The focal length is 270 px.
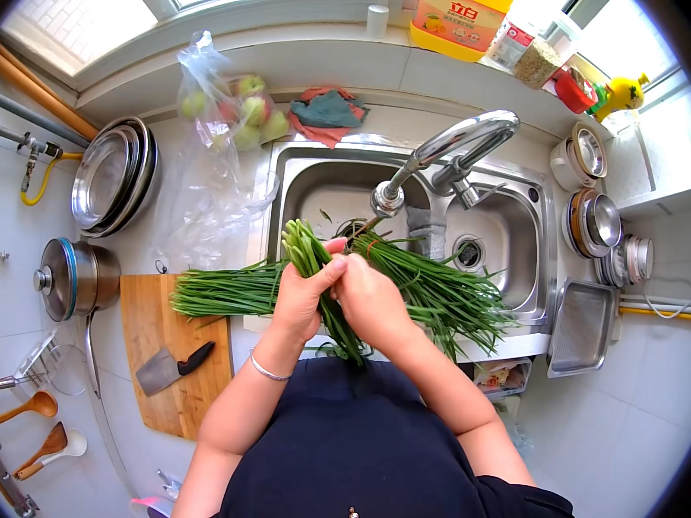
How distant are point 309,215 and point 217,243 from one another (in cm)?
27.7

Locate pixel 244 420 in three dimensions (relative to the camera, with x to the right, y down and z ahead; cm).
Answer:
(-12.0, 19.6, 26.0)

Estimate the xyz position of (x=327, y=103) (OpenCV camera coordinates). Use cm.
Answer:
(-3.2, -32.1, 47.9)

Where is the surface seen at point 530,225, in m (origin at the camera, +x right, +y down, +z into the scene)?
(0.545, -0.100, 0.636)

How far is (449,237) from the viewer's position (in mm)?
701

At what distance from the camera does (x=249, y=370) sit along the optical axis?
0.28m

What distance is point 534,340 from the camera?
0.53m

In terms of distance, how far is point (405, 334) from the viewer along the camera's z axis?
0.29m

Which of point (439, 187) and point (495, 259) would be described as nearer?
point (439, 187)

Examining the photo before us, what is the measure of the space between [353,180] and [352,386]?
53.4 centimetres

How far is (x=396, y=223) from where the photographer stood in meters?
0.70

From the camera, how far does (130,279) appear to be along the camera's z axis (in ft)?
1.59

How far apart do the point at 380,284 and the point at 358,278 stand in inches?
1.18

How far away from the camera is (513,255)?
668mm

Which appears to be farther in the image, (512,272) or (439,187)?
(512,272)

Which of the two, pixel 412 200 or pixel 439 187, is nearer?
pixel 439 187

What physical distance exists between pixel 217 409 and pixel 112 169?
65.3cm

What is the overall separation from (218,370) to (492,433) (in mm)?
525

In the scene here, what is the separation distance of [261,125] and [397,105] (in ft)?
0.99

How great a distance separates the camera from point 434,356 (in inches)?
11.67

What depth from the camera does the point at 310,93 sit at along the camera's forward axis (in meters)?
0.49
